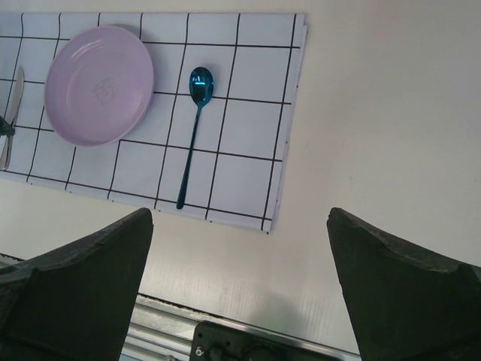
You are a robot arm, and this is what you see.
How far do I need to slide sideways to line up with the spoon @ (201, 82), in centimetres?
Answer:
It comes to 5.6 centimetres to the left.
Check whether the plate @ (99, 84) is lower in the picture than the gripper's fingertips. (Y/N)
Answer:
N.
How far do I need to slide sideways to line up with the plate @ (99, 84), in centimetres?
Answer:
It comes to 23.3 centimetres to the left.
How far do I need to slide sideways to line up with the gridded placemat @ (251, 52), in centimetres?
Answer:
It comes to 1.7 centimetres to the right.
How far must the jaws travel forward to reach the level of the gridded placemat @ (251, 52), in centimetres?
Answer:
33.8 centimetres or so.
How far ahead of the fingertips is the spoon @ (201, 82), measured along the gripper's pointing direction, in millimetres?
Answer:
288 millimetres forward.
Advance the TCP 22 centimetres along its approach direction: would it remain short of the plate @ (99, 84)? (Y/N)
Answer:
Y
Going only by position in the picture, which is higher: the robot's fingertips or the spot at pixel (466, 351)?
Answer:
The robot's fingertips are higher in the picture.
